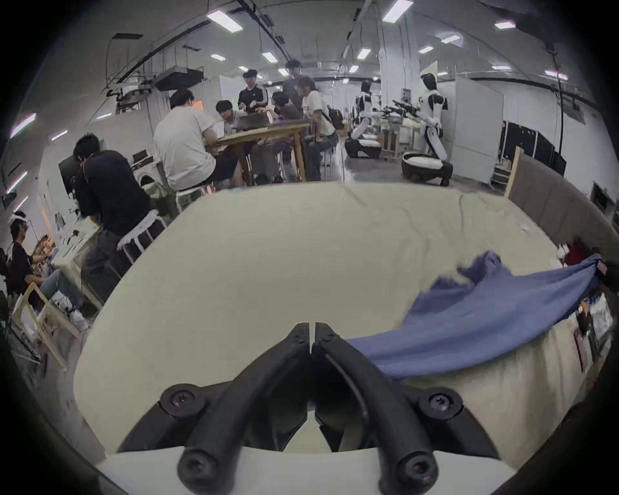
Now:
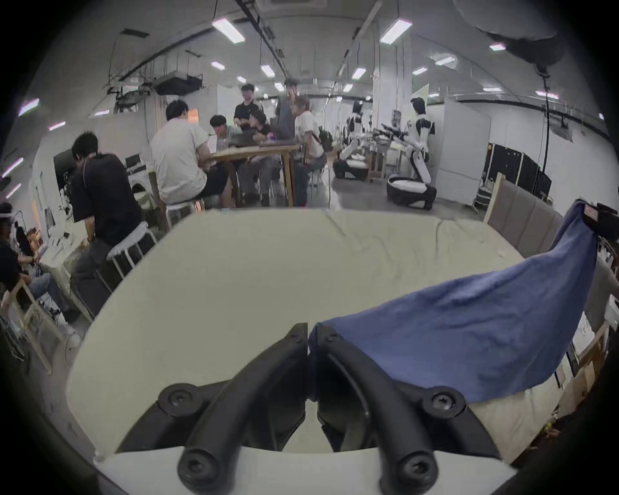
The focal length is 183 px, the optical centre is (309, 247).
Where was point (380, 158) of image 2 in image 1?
[392, 137]
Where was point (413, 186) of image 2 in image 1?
[429, 162]
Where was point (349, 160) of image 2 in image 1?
[361, 139]
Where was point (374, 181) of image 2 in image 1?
[388, 159]
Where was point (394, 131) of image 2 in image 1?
[406, 107]
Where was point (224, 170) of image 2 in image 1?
[233, 155]
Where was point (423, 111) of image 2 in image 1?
[434, 87]
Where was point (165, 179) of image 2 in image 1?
[172, 166]
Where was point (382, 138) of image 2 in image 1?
[394, 115]
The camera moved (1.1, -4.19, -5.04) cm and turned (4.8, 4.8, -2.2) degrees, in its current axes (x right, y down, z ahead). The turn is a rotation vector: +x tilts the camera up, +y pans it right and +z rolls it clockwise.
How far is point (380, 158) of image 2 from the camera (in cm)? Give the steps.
Same point in image 1: (392, 137)
Lens distortion: too large to triangulate
Depth ≈ 362.3 cm
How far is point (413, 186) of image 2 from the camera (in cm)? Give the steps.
Same point in image 1: (429, 162)
Lens distortion: too large to triangulate
Depth ≈ 211.6 cm
